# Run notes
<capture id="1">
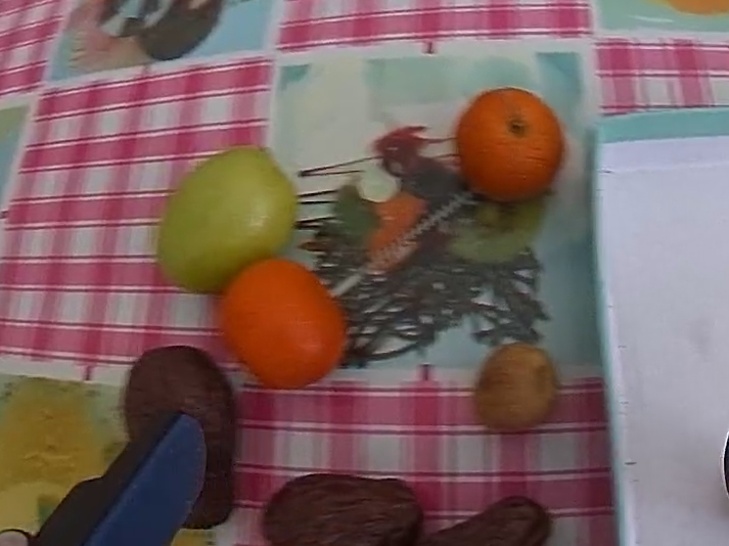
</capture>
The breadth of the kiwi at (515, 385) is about 2.4 cm.
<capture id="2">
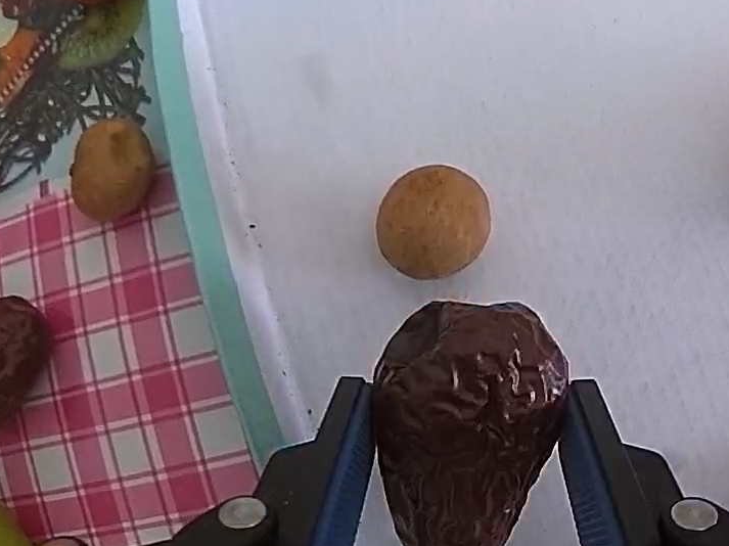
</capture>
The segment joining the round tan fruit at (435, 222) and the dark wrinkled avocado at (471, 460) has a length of 5.3 cm.
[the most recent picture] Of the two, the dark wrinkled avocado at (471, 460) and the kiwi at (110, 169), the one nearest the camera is the dark wrinkled avocado.
